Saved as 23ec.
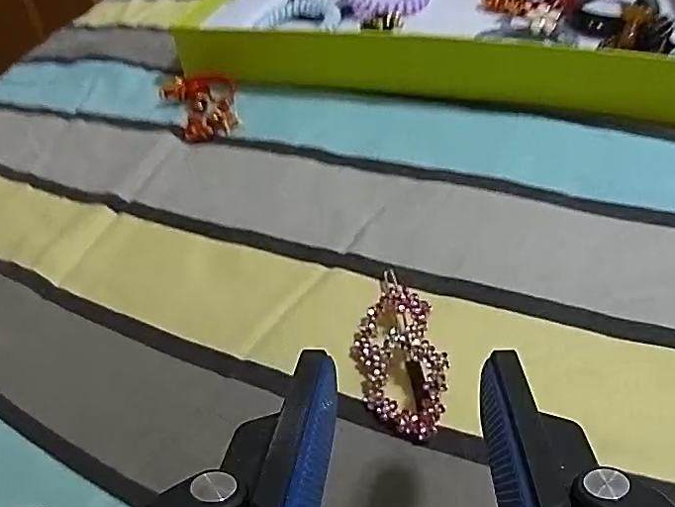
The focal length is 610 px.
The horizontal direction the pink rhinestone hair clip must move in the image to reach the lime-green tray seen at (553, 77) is right.
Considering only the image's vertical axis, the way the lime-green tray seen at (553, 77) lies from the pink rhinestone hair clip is up.
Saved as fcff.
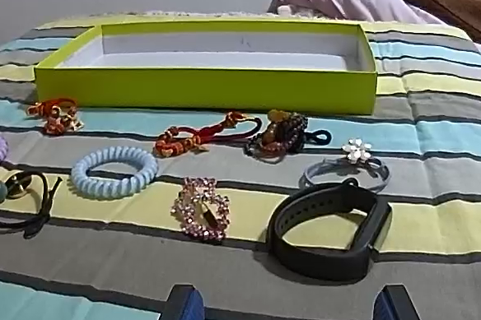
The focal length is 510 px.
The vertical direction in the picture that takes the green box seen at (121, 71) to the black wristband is down.
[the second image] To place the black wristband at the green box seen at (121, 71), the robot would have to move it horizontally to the left in the image.
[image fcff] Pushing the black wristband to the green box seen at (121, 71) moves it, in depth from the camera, farther
